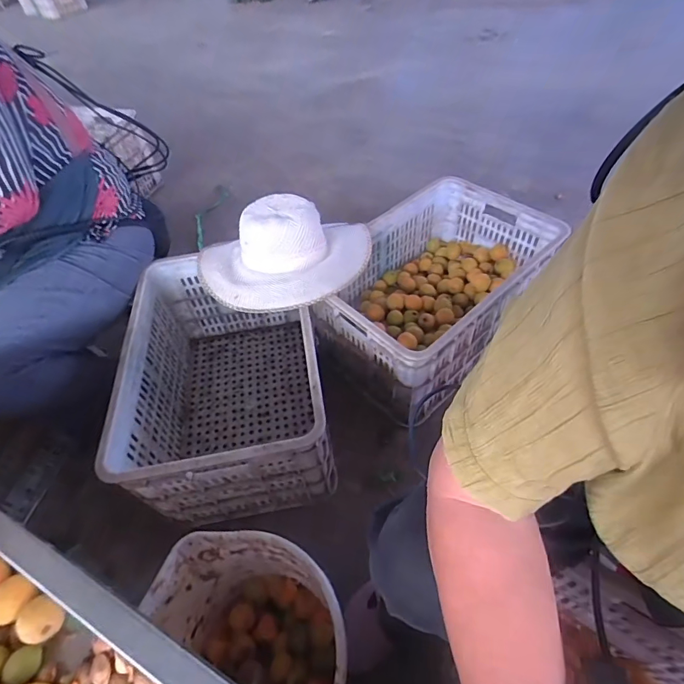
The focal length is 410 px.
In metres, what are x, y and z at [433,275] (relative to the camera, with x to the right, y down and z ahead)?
(0.246, -0.179, 1.107)

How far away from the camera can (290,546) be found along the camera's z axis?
0.56 meters

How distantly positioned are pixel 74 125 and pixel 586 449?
3.160 feet

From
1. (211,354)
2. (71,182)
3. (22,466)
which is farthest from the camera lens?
(211,354)

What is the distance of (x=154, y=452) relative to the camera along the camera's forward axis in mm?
807

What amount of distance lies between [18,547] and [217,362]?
71.7 centimetres

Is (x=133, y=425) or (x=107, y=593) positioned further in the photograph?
(x=133, y=425)

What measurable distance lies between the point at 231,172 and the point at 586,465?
1788mm

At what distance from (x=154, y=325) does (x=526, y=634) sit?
34.04 inches

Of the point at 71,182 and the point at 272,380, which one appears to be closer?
the point at 71,182

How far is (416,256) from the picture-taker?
1188mm

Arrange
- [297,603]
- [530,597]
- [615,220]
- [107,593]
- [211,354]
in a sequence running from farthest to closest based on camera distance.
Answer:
[211,354] > [297,603] > [107,593] > [530,597] > [615,220]

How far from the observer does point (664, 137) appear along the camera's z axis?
0.476 feet

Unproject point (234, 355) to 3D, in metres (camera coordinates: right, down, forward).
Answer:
(-0.288, 0.036, 1.105)

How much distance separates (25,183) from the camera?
0.67 m

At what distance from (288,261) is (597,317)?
0.75 metres

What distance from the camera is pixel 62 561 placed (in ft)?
1.26

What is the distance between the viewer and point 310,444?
0.64 m

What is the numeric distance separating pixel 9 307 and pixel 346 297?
69.4 cm

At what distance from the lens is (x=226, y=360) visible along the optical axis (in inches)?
43.14

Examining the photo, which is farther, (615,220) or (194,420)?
(194,420)

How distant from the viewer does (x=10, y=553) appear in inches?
15.39

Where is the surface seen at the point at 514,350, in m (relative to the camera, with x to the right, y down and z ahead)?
(0.093, 0.005, 0.222)
